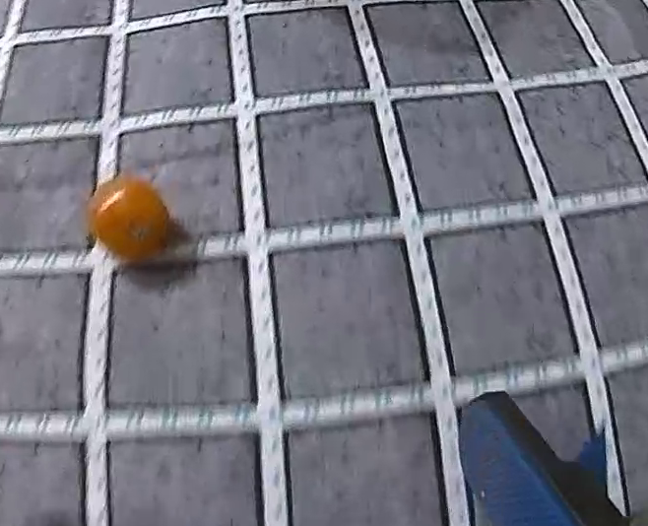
[request] Which one is deeper in the image, the point at (241, 47) or the point at (297, 209)?
[reply] the point at (241, 47)
[request] Depth-wise, which is further back, the point at (123, 372) or the point at (638, 163)?
[reply] the point at (638, 163)
[request] For the point at (183, 44) and the point at (361, 489), which is farther from the camera?
[reply] the point at (183, 44)
[request] From where this photo was taken, how far away is the point at (577, 95)?
[reply] 17.2 cm
